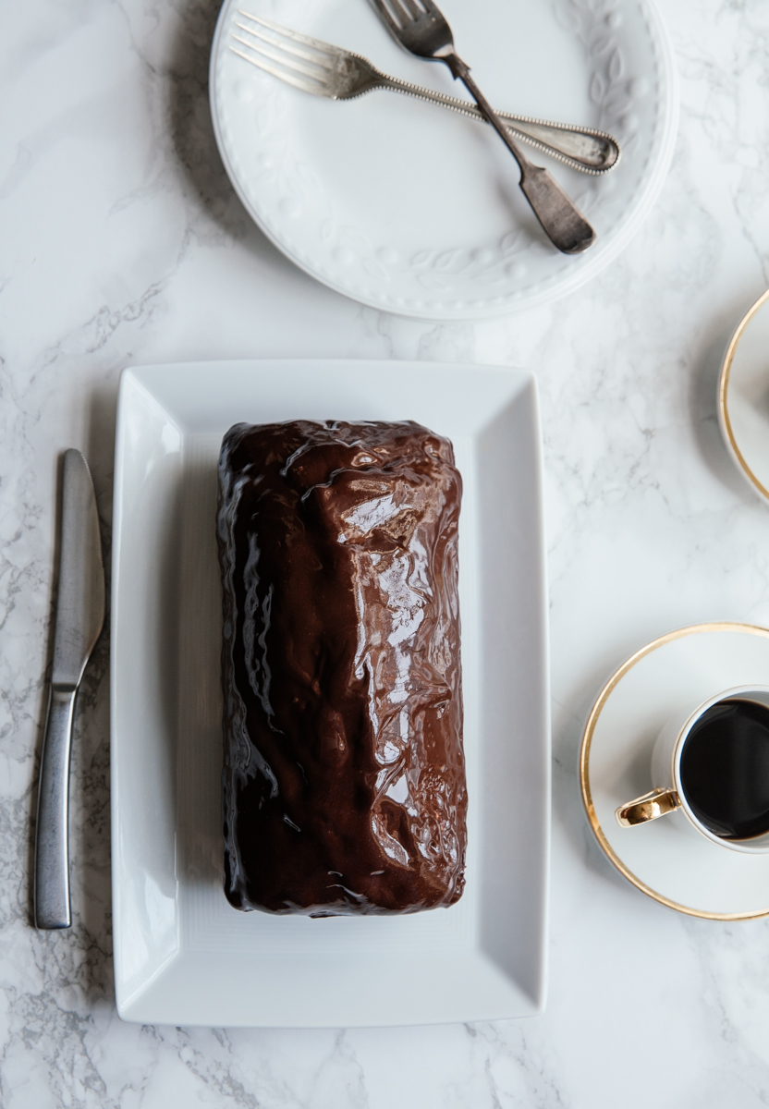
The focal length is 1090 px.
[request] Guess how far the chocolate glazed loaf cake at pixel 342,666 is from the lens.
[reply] 41.7 centimeters.
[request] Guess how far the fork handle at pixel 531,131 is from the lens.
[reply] 49.7 centimeters.
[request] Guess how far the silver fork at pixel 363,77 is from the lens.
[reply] 49.4 centimeters.
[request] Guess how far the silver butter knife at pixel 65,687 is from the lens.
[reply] 48.7 centimeters.
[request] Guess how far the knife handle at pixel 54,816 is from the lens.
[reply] 48.2 centimeters.
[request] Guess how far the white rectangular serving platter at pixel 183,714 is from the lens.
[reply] 48.8 centimeters.
